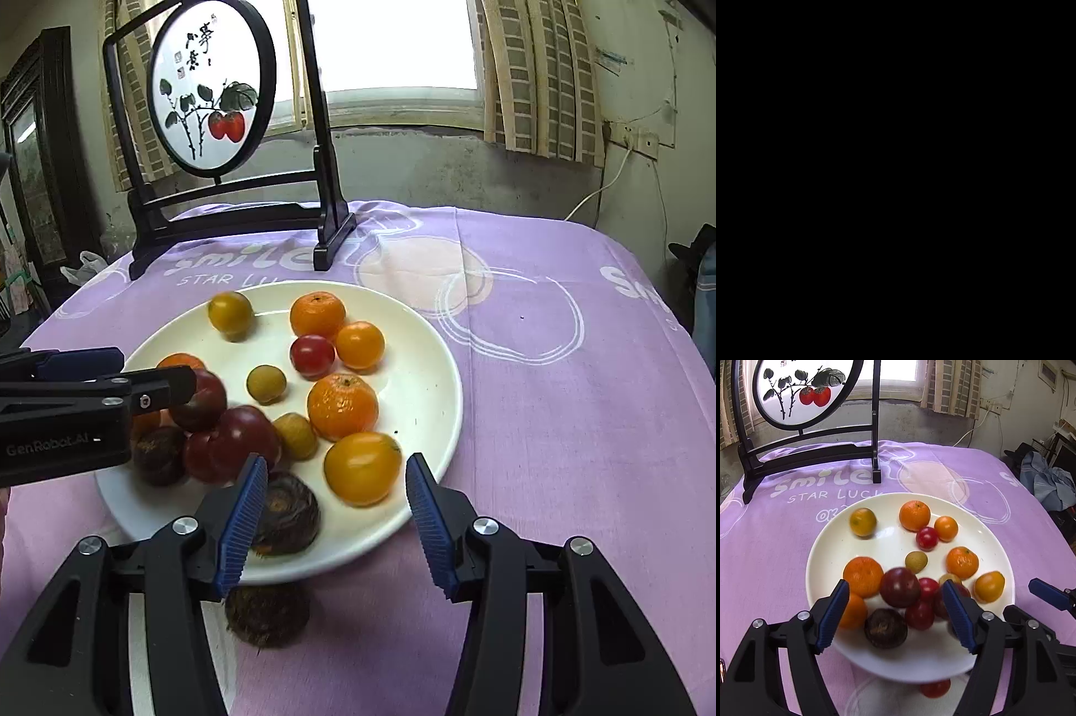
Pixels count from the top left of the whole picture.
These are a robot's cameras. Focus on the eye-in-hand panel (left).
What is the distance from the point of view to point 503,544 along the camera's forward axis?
2.67 inches

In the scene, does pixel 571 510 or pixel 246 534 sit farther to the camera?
pixel 571 510

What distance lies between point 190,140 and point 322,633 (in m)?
0.584

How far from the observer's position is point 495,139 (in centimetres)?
69.0

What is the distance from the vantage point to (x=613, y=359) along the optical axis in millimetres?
234

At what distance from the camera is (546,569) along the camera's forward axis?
6.2 cm

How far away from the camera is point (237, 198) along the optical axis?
1.079m

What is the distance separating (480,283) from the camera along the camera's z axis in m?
0.329

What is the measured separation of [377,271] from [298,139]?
32.35 inches

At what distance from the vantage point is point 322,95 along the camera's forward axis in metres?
0.317

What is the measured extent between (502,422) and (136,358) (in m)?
0.284

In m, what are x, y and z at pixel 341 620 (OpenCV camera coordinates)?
(-0.006, 0.127, 0.128)

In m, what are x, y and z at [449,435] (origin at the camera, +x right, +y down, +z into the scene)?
(0.049, 0.041, 0.174)

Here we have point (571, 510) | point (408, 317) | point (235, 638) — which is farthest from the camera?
point (408, 317)

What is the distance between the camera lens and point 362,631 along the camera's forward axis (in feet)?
0.405

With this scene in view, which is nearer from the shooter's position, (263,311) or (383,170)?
(263,311)

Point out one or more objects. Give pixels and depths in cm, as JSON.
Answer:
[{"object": "dark brown fruit", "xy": [267, 614], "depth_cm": 11.6}, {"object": "yellow-orange fruit", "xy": [362, 467], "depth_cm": 16.0}, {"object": "greenish-orange fruit", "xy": [230, 313], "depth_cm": 26.6}, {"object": "black-framed painted screen", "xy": [226, 144], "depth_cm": 36.5}, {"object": "white plate", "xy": [424, 386], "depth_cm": 22.9}]

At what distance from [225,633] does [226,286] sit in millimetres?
351
